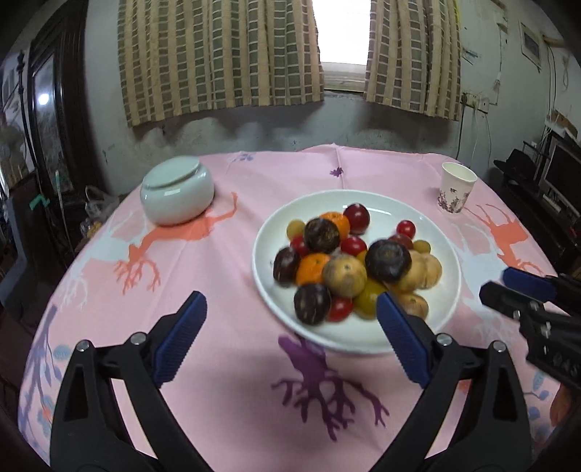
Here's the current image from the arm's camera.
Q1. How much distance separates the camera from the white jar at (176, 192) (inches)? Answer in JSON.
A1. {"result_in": 12.2}

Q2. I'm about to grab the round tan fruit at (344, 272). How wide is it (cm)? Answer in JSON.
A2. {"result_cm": 3.7}

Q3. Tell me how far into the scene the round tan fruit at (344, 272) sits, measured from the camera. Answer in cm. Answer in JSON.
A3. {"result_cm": 18.5}

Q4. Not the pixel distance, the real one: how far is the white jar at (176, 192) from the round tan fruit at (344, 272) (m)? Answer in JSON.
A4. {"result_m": 0.271}

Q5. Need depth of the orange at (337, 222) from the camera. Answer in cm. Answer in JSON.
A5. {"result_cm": 27.0}

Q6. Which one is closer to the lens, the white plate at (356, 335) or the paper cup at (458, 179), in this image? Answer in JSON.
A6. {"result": "white plate"}

